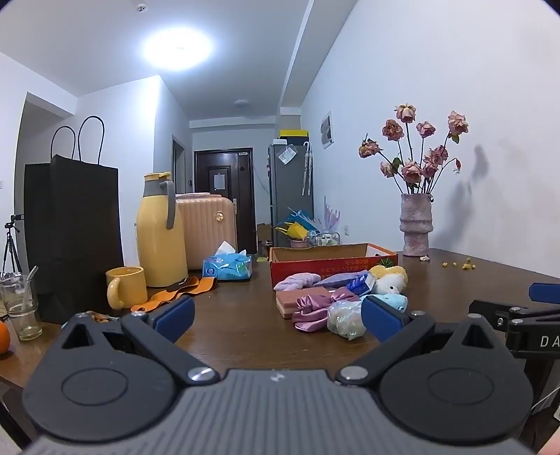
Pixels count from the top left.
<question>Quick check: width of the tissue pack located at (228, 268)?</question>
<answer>About 8 centimeters</answer>
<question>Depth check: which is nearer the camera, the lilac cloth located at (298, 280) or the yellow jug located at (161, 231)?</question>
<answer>The lilac cloth</answer>
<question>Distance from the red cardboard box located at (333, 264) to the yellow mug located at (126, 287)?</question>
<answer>About 48 centimeters</answer>
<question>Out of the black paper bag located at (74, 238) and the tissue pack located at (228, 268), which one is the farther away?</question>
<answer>The tissue pack</answer>
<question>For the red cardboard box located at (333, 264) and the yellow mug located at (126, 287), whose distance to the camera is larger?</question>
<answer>The red cardboard box</answer>
